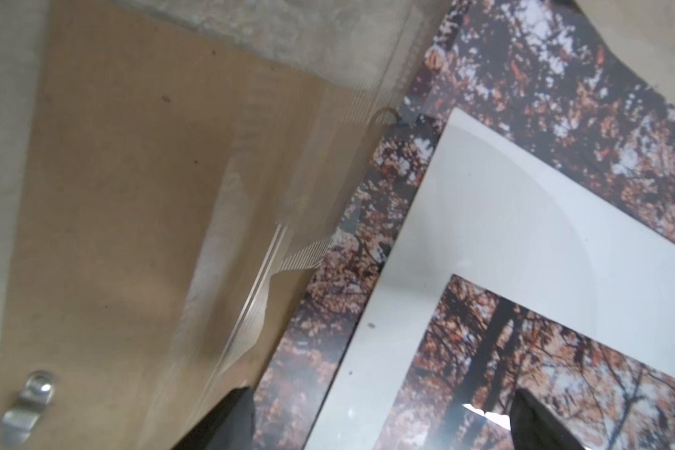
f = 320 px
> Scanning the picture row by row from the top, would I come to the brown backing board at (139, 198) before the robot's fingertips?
Yes.
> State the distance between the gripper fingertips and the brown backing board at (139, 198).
94 millimetres.
